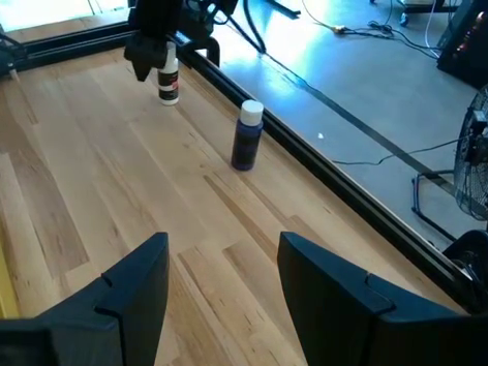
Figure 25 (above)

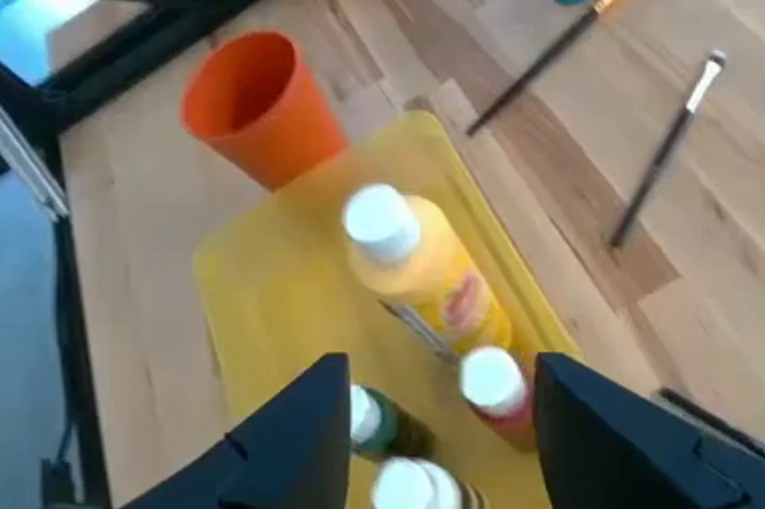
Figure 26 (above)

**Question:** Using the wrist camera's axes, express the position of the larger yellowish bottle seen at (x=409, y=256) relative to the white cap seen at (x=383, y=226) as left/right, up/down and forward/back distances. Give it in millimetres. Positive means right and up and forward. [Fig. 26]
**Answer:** (11, -12, 14)

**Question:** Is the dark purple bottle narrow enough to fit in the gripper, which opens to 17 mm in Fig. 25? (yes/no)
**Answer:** no

